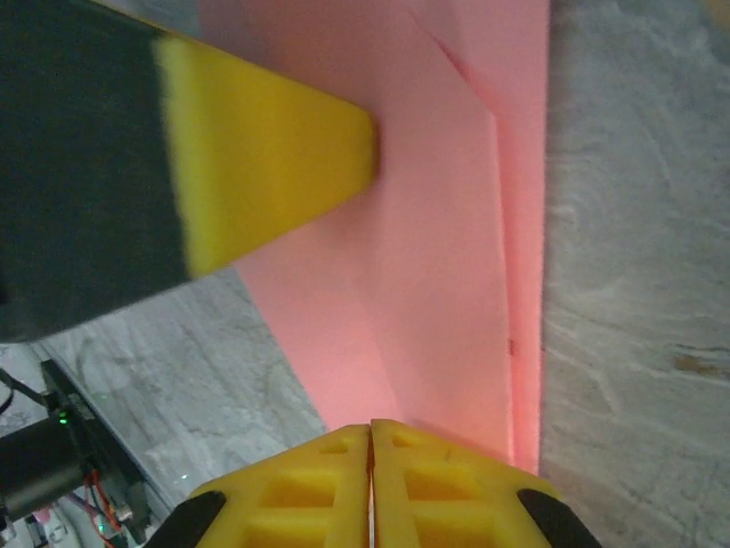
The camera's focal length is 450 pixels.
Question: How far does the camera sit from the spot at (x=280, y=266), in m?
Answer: 0.125 m

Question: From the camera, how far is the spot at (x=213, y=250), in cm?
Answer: 7.0 cm

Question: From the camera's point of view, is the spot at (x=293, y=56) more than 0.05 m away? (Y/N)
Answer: Y

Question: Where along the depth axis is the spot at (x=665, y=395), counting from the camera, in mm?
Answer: 66 mm

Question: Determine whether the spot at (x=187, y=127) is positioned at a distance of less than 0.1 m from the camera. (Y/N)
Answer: Y

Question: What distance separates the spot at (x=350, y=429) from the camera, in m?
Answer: 0.085 m

